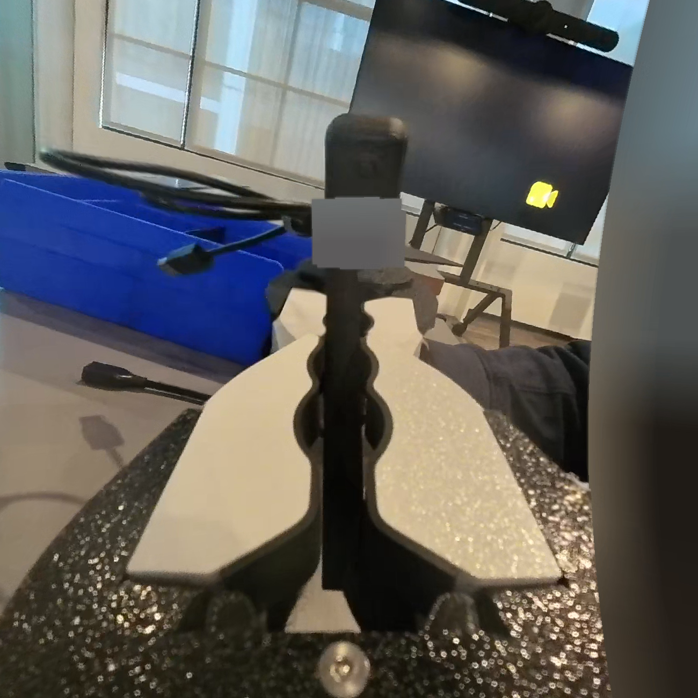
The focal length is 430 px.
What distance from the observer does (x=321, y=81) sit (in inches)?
148.02

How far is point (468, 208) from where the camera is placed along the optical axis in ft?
9.077

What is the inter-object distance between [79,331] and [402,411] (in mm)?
368

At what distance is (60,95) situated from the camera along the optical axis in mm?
3550

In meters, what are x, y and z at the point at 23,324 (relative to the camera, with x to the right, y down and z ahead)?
(-0.271, -0.019, 0.354)

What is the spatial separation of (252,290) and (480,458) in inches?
11.93

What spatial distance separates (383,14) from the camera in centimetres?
241.2

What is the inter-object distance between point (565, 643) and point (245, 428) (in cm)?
6.4

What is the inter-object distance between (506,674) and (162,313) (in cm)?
39.1

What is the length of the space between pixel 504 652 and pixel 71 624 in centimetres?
5.6

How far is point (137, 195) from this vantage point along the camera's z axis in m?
0.554

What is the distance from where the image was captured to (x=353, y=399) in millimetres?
123

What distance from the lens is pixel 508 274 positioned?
4.214 metres

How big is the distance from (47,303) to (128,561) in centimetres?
42.8

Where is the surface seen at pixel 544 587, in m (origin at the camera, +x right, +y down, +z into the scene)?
(0.028, 0.035, 0.062)

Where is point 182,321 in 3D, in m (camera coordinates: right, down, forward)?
(-0.150, -0.023, 0.386)

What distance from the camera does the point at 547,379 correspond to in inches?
13.76

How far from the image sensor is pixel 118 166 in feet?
0.704
